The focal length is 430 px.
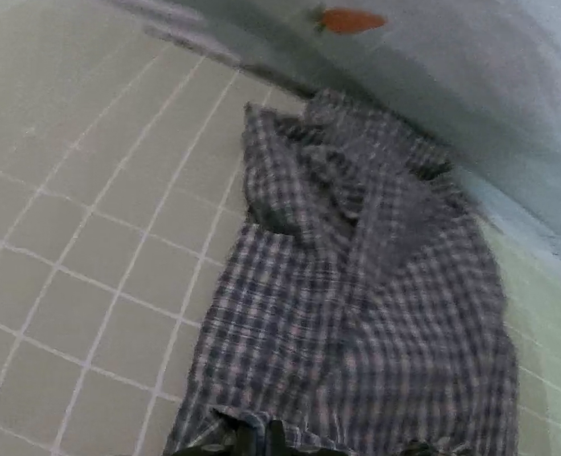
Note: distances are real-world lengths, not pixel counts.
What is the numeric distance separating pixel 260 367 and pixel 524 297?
378mm

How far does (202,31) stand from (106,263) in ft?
1.072

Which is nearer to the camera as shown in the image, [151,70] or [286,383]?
[286,383]

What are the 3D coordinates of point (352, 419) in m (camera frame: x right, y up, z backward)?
(0.042, -0.106, -0.219)

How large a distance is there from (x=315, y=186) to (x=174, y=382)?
179 millimetres

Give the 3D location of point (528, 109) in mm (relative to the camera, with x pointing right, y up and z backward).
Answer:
(255, 137, -382)

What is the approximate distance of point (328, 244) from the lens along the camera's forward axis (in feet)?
0.912

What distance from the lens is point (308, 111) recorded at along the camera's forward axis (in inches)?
16.25

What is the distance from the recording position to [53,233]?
9.00 inches

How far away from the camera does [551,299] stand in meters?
0.473

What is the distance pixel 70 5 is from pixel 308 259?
394mm

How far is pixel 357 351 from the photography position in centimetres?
23.7

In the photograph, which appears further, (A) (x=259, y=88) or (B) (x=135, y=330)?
(A) (x=259, y=88)

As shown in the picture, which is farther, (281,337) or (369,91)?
(369,91)

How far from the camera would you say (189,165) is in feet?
1.042

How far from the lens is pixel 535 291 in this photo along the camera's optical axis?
462 mm

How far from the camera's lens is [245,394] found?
203mm

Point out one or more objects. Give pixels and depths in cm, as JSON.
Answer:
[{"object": "green grid mat", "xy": [7, 233], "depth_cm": 21.4}, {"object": "plaid shirt", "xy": [355, 279], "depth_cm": 26.8}]
